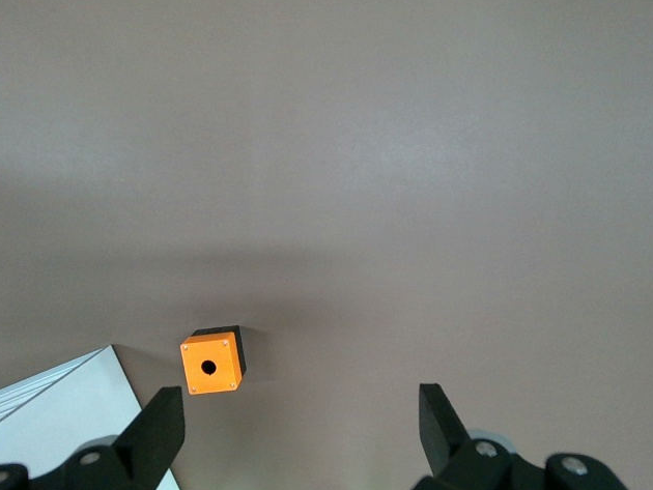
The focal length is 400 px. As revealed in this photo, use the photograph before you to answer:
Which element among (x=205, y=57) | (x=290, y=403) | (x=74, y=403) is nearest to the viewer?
(x=74, y=403)

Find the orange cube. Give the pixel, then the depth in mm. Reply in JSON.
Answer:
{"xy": [213, 362], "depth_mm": 573}

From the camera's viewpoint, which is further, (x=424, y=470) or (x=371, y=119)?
(x=424, y=470)

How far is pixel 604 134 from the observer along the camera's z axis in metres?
0.569

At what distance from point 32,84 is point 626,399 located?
102.8cm

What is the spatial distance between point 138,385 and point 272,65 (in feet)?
1.782

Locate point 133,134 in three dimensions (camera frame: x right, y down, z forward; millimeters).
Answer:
(-288, -165, 594)

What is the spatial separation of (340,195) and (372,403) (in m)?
0.336

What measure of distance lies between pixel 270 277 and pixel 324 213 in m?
0.129

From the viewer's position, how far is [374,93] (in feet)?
1.881

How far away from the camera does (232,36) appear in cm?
56.9

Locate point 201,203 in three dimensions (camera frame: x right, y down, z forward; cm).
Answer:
(-18.8, -6.3, 60.5)

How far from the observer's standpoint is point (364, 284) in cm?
61.4

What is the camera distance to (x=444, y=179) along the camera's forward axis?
587 mm

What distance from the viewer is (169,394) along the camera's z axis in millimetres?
139

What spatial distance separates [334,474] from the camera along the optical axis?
0.663 meters

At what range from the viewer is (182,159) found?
59.7 cm

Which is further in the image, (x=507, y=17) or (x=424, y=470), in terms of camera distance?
(x=424, y=470)
